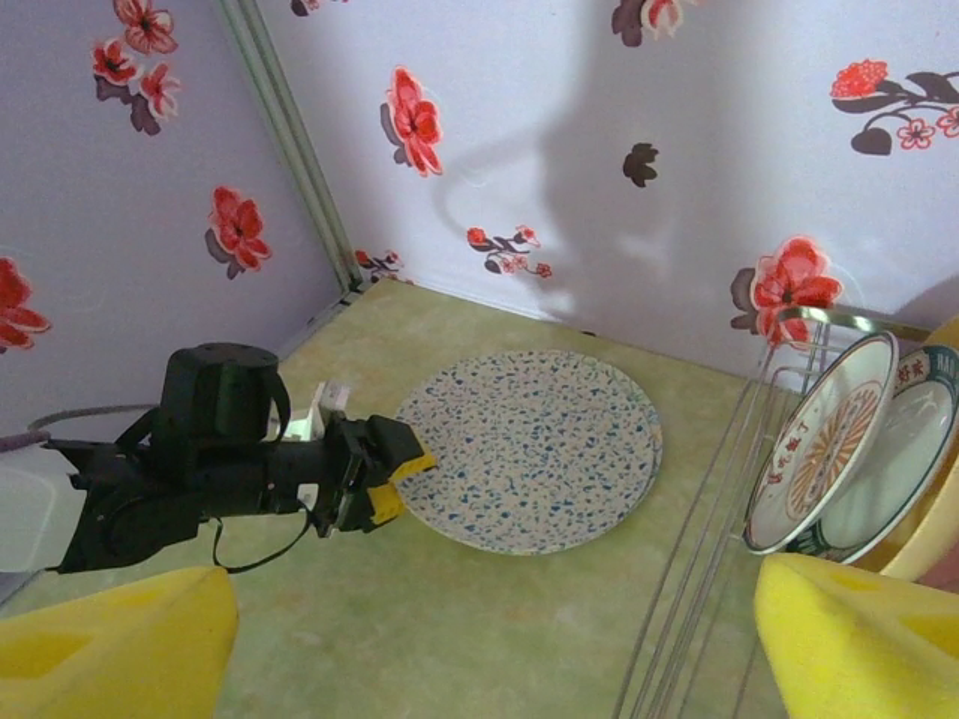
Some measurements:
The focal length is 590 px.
in-plane offset from the tool axis to the dish rack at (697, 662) (m) = right: 0.153, down: 0.303
the red-patterned plate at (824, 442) distance (gripper tips) (m) = 0.423
the dish rack along-axis offset from fingertips (m) = 0.220
